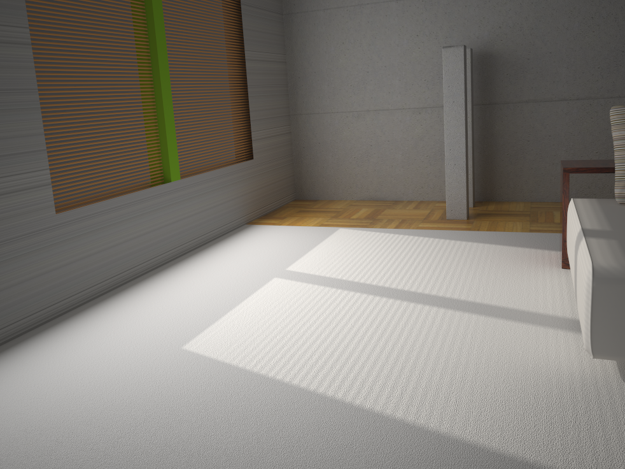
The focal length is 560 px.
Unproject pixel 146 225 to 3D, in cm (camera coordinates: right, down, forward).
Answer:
(-133, -8, 449)

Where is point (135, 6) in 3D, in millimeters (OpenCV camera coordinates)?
(-1449, -1864, 4478)

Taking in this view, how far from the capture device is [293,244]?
5109mm

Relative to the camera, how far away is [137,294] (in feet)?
13.3

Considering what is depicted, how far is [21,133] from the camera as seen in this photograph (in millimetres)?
3351

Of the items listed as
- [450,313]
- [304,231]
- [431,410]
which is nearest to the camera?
[431,410]

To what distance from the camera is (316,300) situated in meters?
3.71

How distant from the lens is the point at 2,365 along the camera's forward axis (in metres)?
3.06

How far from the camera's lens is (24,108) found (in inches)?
132

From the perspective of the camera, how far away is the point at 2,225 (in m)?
3.27

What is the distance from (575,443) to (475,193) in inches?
180

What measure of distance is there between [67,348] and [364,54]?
4.71 metres

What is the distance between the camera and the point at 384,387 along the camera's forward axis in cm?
260

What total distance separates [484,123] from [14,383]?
203 inches

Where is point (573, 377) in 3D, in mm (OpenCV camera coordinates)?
(1163, 634, 2575)

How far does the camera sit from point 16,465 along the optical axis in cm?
221

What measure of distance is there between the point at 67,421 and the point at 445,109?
4249 mm

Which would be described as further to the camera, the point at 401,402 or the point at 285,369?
the point at 285,369

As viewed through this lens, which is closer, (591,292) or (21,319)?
(591,292)

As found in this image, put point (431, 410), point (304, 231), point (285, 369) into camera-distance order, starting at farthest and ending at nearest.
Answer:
point (304, 231) → point (285, 369) → point (431, 410)

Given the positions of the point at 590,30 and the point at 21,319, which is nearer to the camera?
the point at 21,319

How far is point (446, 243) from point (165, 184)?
2.43m

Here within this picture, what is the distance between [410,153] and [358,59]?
1267 mm
